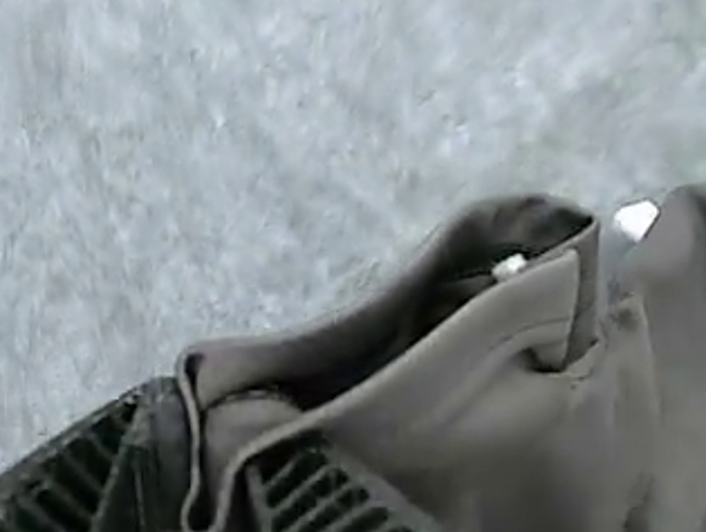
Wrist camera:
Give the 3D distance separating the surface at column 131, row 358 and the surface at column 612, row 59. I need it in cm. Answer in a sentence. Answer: The real-world distance between the surface at column 131, row 358 and the surface at column 612, row 59 is approximately 18.7 centimetres.
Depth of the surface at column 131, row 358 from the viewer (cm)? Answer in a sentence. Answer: The depth at the surface at column 131, row 358 is 31.3 centimetres.
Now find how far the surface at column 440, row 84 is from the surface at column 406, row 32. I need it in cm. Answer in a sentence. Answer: The distance from the surface at column 406, row 32 to the surface at column 440, row 84 is 2.1 centimetres.
